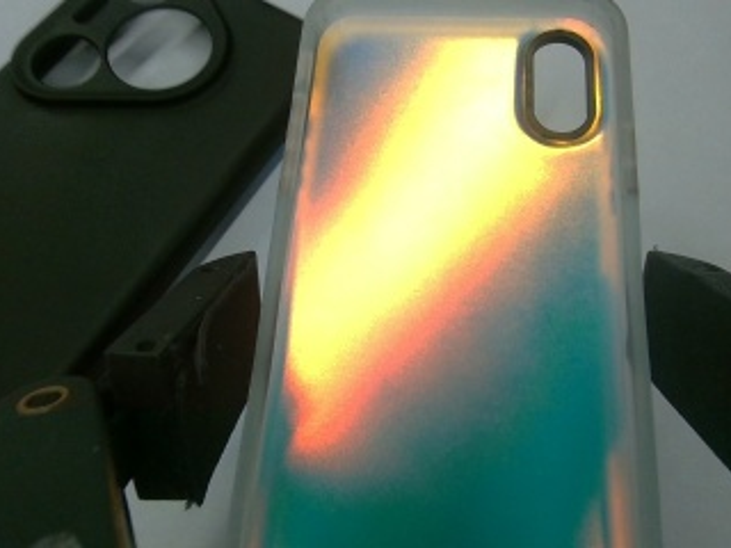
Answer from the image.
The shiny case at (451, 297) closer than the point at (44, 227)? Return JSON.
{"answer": true}

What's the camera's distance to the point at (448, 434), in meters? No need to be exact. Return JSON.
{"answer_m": 0.08}

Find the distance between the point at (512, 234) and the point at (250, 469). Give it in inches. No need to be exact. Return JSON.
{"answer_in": 2}

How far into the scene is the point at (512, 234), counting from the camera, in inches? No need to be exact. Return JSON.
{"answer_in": 3}

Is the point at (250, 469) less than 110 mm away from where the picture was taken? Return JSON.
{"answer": true}

